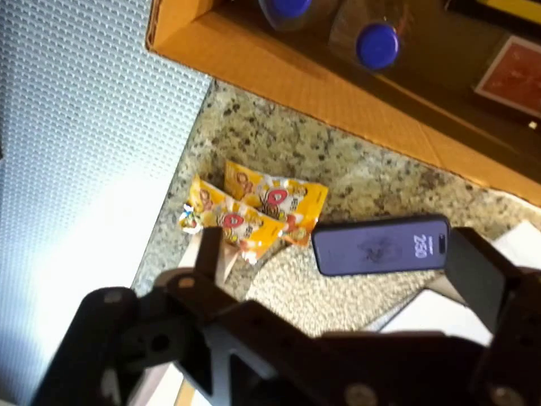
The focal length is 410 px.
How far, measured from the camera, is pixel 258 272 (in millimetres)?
531

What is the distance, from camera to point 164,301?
0.11 metres

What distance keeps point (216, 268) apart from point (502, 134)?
0.38 meters

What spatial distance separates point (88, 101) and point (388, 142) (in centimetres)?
143.9

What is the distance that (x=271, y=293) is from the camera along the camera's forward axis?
547 mm

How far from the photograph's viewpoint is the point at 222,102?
415mm

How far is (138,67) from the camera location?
53.89 inches

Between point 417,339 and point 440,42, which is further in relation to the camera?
point 440,42

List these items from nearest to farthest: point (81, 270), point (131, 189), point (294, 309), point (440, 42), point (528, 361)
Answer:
point (528, 361) < point (440, 42) < point (294, 309) < point (131, 189) < point (81, 270)

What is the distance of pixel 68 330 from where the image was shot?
0.310 ft

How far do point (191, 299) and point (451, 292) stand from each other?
1.504 feet

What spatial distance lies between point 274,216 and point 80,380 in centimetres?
38.0

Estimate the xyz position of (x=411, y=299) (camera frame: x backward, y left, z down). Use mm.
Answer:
(-511, -173, 119)

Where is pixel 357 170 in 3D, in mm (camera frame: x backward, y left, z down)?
(-436, -91, -34)

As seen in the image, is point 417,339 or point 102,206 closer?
point 417,339

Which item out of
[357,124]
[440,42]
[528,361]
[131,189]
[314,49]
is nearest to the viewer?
[528,361]

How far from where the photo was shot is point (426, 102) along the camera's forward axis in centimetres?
40.1

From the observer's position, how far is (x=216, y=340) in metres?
0.09

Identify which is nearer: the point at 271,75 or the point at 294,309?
the point at 271,75

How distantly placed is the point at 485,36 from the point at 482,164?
227mm

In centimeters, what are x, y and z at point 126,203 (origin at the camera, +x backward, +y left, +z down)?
(-168.9, 59.4, 0.3)

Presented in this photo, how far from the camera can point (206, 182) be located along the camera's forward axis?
0.45 meters

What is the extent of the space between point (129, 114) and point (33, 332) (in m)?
1.53
